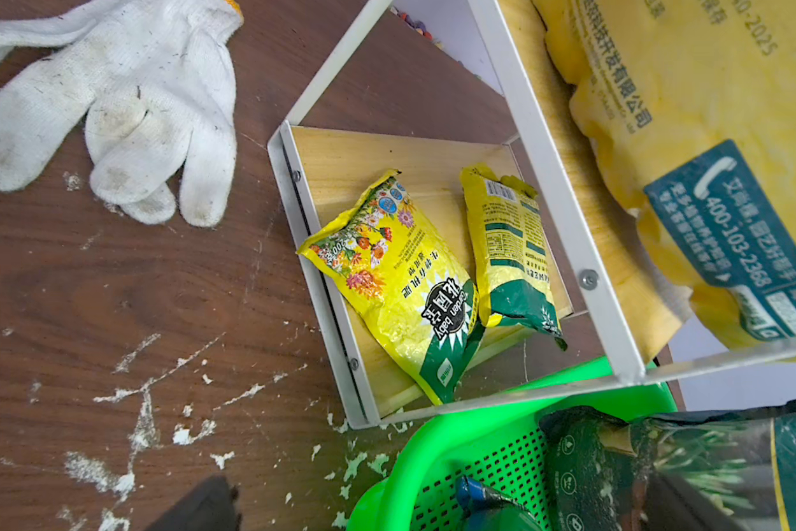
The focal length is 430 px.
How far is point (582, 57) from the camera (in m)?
0.172
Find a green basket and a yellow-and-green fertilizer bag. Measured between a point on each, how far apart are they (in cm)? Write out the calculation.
Green basket: pixel (405, 524), depth ≈ 18.9 cm
Yellow-and-green fertilizer bag: pixel (379, 250), depth ≈ 28.3 cm
Gap across the image ≈ 11.5 cm
Depth gap = 28.3 − 18.9 = 9.4 cm
Total distance = √(gap across the image² + depth gap²) = √(11.5² + 9.4²) = 14.9 cm
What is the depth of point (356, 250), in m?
0.272
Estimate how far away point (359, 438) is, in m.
0.295
